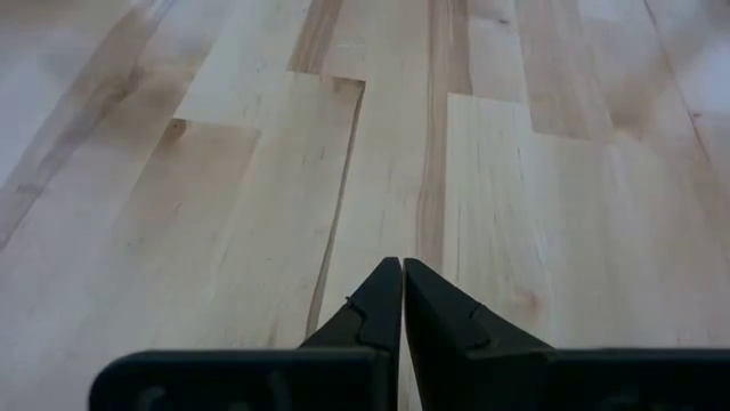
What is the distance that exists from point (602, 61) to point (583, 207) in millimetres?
114

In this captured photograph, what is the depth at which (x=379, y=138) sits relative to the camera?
0.177 meters

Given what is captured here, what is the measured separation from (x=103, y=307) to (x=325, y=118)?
0.120 meters

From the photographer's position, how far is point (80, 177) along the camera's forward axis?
155 mm

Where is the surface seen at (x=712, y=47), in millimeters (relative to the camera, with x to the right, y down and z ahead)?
(220, -103, 234)

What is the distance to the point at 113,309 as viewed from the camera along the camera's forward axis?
0.421 feet

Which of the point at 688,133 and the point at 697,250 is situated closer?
the point at 697,250

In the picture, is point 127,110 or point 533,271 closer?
point 533,271

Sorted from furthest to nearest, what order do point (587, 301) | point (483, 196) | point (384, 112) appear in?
point (384, 112)
point (483, 196)
point (587, 301)

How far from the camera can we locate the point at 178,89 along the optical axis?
0.607ft

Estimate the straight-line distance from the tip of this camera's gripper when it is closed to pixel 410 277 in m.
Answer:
0.019

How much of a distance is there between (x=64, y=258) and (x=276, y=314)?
0.083 meters

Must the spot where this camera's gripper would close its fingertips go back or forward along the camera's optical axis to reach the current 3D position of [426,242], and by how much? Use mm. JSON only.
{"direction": "forward", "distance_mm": 41}

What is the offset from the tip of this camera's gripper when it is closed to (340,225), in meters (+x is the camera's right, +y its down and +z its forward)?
(-0.021, -0.012, 0.042)

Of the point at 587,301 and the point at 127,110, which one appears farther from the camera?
the point at 127,110

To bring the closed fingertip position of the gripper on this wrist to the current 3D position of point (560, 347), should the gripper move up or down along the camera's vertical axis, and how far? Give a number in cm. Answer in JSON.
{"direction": "down", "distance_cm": 3.1}

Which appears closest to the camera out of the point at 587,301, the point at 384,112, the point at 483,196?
the point at 587,301

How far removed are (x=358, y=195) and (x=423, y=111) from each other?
62 millimetres

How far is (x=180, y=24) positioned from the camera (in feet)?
0.696

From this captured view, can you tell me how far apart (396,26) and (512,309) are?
0.175 meters

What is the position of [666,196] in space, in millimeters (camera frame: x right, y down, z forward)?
(139, -5, 170)

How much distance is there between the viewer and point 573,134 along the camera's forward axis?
187mm

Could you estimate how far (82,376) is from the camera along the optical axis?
0.386ft

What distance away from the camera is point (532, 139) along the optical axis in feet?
0.602

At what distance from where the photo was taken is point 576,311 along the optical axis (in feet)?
0.459

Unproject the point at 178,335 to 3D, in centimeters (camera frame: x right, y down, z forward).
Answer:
(-6.5, 4.3, 12.6)

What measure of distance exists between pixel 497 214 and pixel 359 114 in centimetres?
8.1
